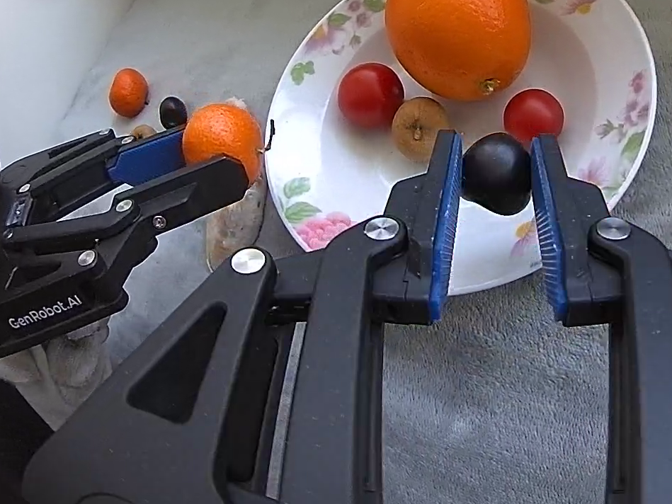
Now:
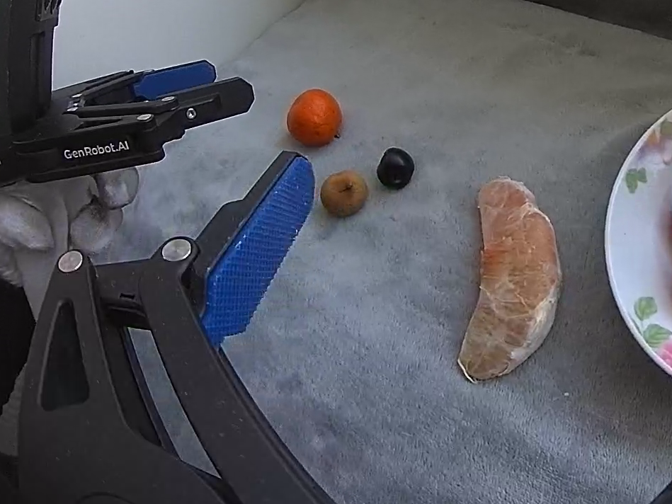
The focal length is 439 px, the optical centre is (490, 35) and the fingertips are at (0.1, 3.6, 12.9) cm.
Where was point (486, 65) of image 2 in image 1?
[242, 10]
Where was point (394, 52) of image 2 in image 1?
[186, 22]
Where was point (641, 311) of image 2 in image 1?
[291, 191]
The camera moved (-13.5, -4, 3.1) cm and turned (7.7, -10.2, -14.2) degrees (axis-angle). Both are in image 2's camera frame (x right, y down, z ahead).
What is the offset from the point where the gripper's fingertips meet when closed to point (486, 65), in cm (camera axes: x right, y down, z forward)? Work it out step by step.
Match in image 1: (242, 10)
Lens distortion: too large to triangulate
Depth ≈ 31.9 cm
Right of the camera = (x - centre x) * depth / focal length = (486 - 490) * 31.9 / 439 = -0.3 cm
Down from the camera = (y - centre y) * depth / focal length = (65 - 35) * 31.9 / 439 = 2.2 cm
Offset = (right, down, depth) - fingertips = (-0.3, 2.2, 31.9) - (0.1, 3.6, 12.9) = (-0.4, -1.4, 19.0) cm
Is that point where the fingertips would close? no
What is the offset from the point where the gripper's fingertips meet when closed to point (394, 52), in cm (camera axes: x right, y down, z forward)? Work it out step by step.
Match in image 1: (186, 22)
Lens distortion: too large to triangulate
Depth ≈ 35.1 cm
Right of the camera = (x - centre x) * depth / focal length = (394 - 490) * 35.1 / 439 = -7.7 cm
Down from the camera = (y - centre y) * depth / focal length = (52 - 35) * 35.1 / 439 = 1.4 cm
Offset = (right, down, depth) - fingertips = (-7.7, 1.4, 35.1) - (0.1, 3.6, 12.9) = (-7.8, -2.2, 22.2) cm
Is that point where the fingertips would close? no
